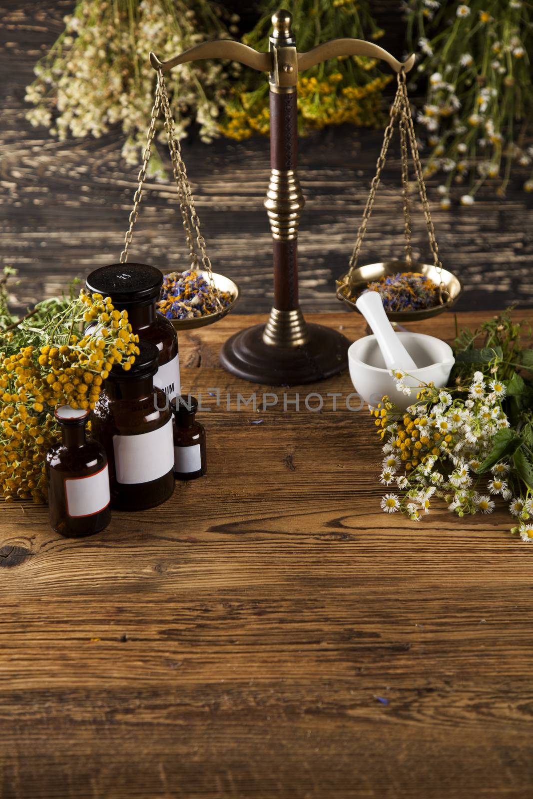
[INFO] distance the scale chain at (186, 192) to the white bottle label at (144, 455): 31 centimeters
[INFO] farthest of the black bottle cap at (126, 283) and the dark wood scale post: The dark wood scale post
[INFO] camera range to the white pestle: 109 centimeters
